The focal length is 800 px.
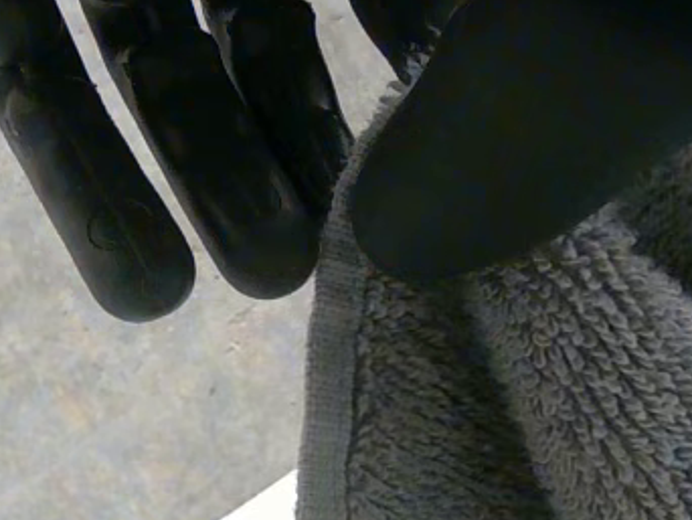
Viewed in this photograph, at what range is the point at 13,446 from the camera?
2.074 feet

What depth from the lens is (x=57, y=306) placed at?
0.638 m

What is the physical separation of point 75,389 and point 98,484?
0.271 ft

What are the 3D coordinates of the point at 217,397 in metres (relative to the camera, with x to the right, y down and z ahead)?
(-0.110, 0.118, 0.677)

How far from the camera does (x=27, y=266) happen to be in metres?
0.631

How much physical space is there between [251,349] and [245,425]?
0.222 ft

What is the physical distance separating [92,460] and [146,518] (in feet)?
0.227

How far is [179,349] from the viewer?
666 mm

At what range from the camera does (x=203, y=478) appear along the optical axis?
67.6 cm

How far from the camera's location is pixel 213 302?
2.209ft

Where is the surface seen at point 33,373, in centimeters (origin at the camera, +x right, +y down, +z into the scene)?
(-25.0, 9.1, 63.4)

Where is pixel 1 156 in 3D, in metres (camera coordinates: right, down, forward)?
(-0.267, -0.079, 0.622)

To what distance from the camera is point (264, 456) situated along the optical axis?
2.264ft

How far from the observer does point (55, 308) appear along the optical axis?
2.092ft

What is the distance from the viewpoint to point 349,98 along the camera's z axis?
0.701 m
